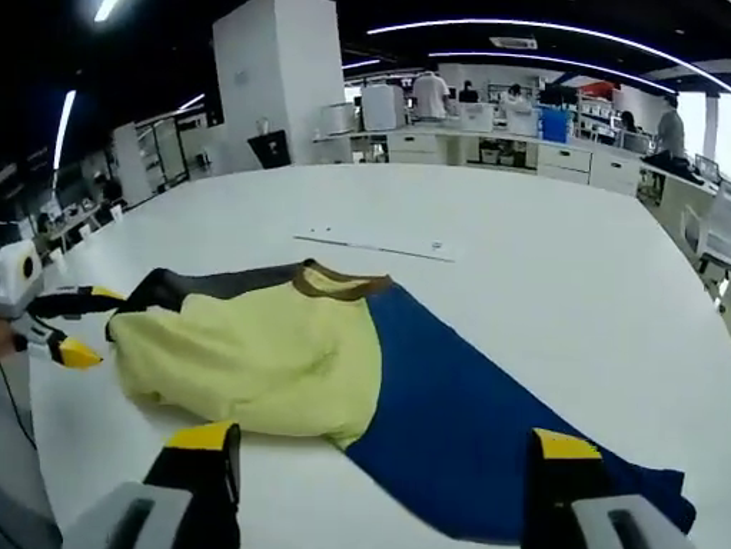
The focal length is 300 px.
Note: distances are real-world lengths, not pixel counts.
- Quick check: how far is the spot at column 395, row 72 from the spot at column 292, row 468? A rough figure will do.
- Straight line: 7.2 meters.
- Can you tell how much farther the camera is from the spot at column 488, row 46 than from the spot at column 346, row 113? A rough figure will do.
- The spot at column 488, row 46 is 2.2 meters farther back.
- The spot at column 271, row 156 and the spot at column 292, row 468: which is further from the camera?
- The spot at column 271, row 156, I'd say.
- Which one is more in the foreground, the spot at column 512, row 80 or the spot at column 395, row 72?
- I'd say the spot at column 512, row 80.
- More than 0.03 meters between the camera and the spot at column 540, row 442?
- Yes
